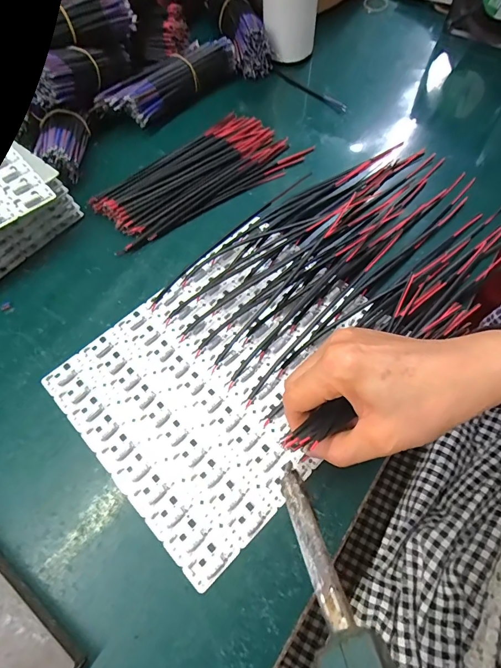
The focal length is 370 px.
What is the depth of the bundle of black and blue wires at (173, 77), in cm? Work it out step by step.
Endpoints: (100, 116), (233, 45)
Actual span ~ 17.7 cm
Span in pixels = sqrt((233 - 100)**2 + (116 - 45)**2) = 151 px
Depth = focal length * actual span / span in pixels = 370 * 17.7 / 151 = 43.4 cm
